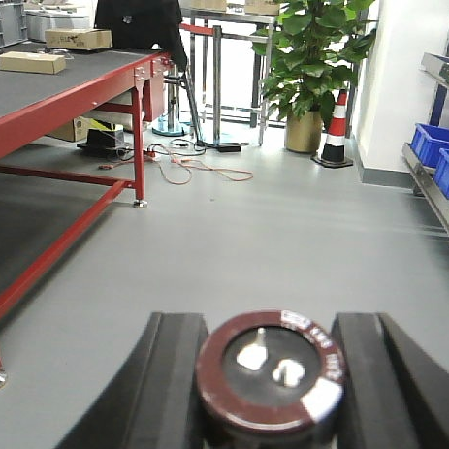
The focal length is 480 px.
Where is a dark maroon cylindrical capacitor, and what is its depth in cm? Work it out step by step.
Location: (270, 368)
Opposite edges: (198, 387), (342, 387)
Apparent span = 342 - 198 = 144 px
Real span ~ 2.6 cm
Distance = focal length * real span / apparent span = 480 * 2.6 / 144 = 8.7 cm
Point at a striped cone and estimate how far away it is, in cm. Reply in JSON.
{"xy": [332, 159], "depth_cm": 327.2}
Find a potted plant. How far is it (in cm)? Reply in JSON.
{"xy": [321, 39], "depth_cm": 304.4}
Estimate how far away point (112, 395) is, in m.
0.087
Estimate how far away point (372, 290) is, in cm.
203.4
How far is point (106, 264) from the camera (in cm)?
208.3
